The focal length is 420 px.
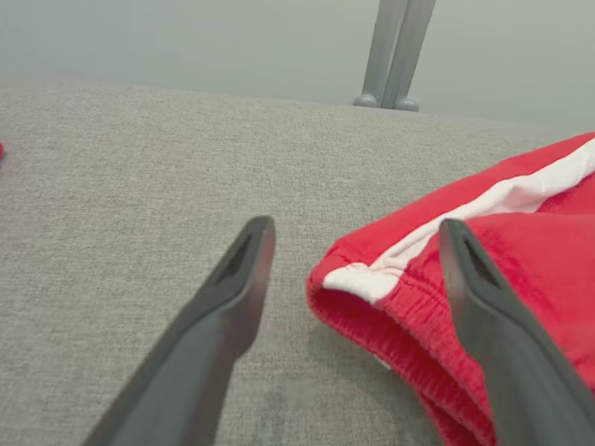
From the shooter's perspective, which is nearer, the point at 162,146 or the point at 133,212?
the point at 133,212

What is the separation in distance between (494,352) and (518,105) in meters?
0.712

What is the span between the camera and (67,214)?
21.4 cm

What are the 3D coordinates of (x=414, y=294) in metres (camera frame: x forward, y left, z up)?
(0.129, -0.037, -0.022)

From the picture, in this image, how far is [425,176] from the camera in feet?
0.866

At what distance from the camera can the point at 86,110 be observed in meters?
0.294

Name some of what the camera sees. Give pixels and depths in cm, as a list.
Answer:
- grey cushion (138,162): 25.0 cm

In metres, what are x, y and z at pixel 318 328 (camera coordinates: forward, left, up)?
(0.177, -0.009, -0.044)

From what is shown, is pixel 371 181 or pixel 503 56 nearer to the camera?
pixel 371 181

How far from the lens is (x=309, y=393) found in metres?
0.158

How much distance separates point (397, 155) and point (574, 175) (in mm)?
110

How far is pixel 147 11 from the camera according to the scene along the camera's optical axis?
55.1 cm

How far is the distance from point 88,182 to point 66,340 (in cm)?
9.6

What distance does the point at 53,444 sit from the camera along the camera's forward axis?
0.464ft

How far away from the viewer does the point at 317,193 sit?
0.792 feet

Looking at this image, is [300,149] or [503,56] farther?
[503,56]

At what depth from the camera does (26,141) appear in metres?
0.258

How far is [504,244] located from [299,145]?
16.1 centimetres
